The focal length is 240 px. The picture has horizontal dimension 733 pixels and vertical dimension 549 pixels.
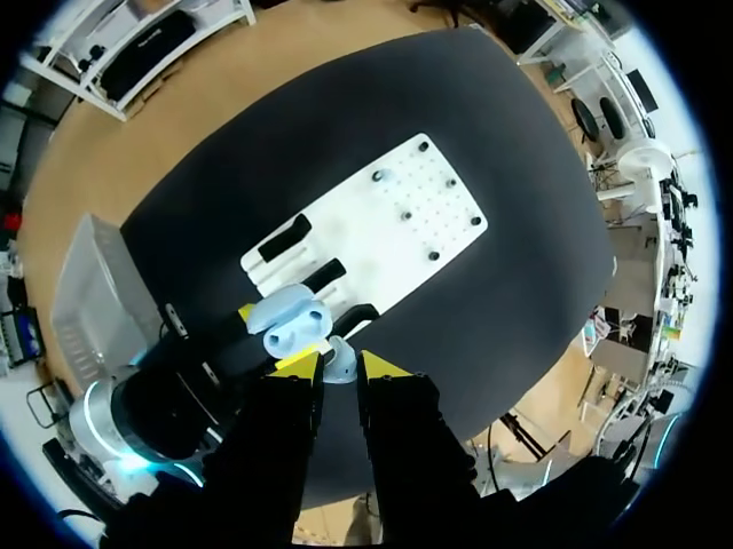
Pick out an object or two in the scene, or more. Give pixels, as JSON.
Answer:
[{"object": "small white earbud", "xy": [337, 356]}]

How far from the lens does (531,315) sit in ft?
1.034

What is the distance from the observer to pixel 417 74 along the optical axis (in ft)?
0.950

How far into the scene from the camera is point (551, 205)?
0.310 metres

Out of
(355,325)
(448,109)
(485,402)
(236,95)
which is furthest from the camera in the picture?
(236,95)

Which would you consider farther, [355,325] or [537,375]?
[537,375]

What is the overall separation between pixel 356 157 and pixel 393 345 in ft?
0.817

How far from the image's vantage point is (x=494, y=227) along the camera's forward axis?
30.3 cm

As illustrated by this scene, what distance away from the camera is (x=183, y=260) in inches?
11.07

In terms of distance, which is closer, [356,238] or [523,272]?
[356,238]

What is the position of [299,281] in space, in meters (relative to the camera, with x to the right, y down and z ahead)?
(-0.061, 0.018, 0.285)

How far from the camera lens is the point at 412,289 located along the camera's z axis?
294 mm

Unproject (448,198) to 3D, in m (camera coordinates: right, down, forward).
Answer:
(0.128, -0.091, 0.293)

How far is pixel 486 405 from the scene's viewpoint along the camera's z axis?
318 millimetres

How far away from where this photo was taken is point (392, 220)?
0.290 meters

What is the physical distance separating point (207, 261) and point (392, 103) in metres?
0.340

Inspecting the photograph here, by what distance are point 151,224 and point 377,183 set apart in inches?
13.44

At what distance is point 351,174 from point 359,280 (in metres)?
0.134
